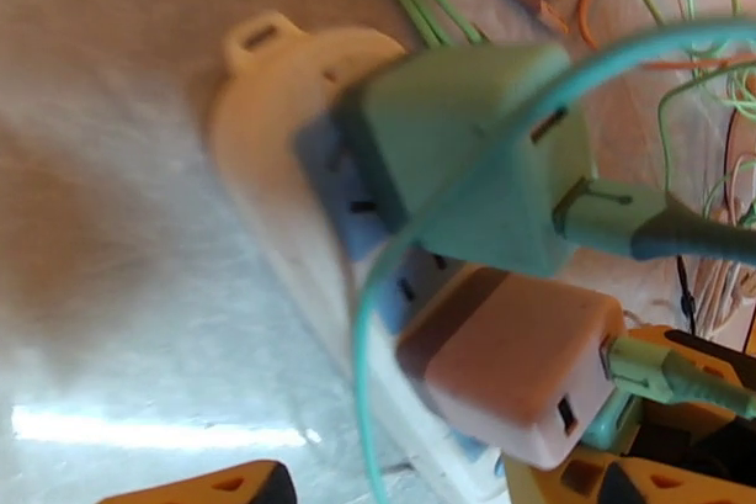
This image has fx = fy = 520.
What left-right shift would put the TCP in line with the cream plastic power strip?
Left: 3.5 cm
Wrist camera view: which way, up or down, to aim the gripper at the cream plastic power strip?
Up
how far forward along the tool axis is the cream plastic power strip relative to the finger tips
Approximately 4.3 cm
